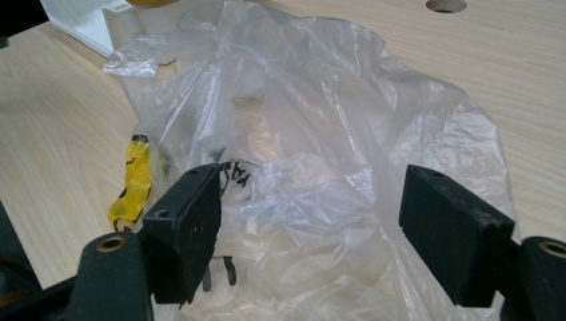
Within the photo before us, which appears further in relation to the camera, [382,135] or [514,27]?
[514,27]

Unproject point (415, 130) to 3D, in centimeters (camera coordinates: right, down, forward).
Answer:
(8.5, -2.0, 18.3)

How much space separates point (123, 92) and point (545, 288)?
0.38 m

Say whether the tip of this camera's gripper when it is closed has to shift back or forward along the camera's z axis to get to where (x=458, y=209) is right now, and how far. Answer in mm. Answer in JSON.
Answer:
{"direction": "back", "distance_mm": 43}

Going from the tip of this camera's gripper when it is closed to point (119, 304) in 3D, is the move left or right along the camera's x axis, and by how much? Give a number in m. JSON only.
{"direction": "left", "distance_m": 0.036}

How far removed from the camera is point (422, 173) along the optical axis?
8.6 cm

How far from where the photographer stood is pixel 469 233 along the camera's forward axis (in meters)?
0.07

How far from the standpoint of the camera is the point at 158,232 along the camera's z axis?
0.219 ft

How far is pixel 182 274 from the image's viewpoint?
0.07m

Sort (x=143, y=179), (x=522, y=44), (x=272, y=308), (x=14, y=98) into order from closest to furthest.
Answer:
(x=272, y=308)
(x=143, y=179)
(x=522, y=44)
(x=14, y=98)

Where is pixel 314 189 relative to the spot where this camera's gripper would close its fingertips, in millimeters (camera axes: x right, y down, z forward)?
(12, 10, 76)

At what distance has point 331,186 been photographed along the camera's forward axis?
18.6 centimetres

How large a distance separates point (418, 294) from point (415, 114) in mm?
107

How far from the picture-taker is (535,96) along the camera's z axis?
25.6 cm

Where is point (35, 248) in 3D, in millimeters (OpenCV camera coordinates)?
(-191, 67, 223)

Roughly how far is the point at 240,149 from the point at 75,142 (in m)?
0.19

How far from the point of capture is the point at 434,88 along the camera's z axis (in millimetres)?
188

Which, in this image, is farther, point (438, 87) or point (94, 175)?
point (94, 175)

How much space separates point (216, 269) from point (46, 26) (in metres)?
0.57

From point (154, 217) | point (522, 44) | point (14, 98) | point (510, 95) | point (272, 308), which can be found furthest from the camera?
point (14, 98)

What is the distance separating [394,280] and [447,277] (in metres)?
0.10

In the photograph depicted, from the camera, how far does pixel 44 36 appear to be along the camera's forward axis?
473mm

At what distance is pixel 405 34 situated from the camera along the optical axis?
34.6 centimetres

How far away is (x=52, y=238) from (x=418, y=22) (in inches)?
17.42

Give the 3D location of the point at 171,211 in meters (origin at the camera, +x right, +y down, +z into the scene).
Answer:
(-0.027, 0.012, 0.070)

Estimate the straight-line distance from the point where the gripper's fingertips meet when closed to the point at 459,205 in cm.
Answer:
5.4

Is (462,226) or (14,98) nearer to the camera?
(462,226)
